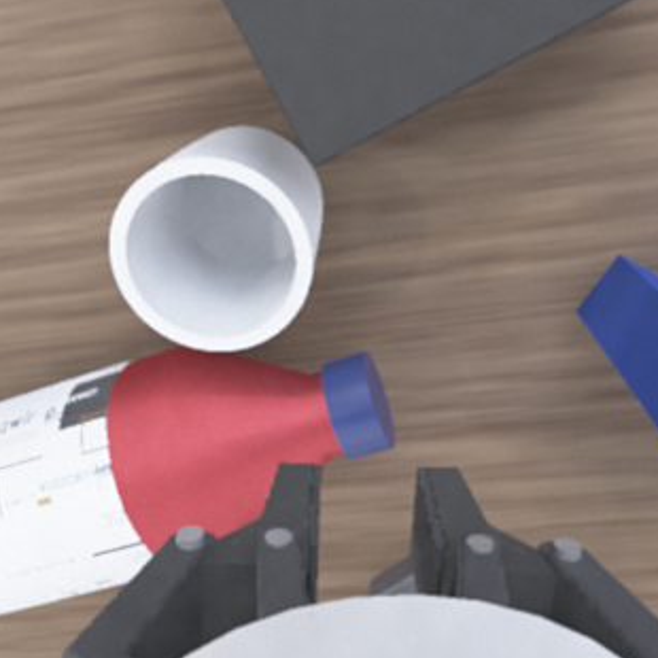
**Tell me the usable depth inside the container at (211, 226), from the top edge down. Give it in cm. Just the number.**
5.0

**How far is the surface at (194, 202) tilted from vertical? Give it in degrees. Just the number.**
88

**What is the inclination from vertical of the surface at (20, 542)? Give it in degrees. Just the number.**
79

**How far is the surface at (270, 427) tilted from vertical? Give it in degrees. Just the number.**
47

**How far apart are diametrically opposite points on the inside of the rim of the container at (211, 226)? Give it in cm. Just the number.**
4.2

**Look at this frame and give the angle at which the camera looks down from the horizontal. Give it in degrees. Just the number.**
65

